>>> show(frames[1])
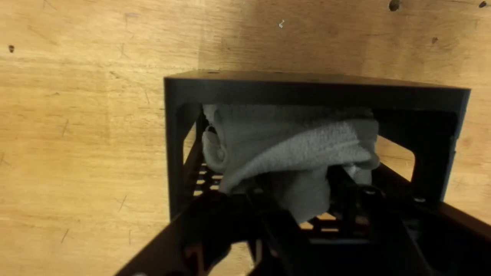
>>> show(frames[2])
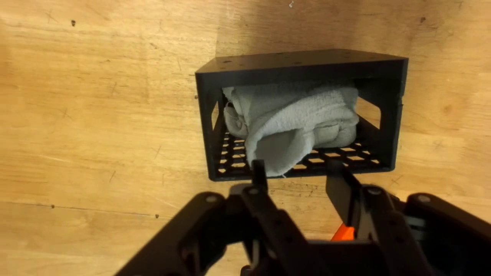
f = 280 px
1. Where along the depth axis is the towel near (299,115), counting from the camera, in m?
about 0.205 m
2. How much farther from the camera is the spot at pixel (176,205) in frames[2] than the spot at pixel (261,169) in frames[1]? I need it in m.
0.218 m
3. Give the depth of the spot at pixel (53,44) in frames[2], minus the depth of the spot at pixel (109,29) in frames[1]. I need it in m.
0.066 m
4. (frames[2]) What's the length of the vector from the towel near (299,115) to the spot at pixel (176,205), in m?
about 0.230 m
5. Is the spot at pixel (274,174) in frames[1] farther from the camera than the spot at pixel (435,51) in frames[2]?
no
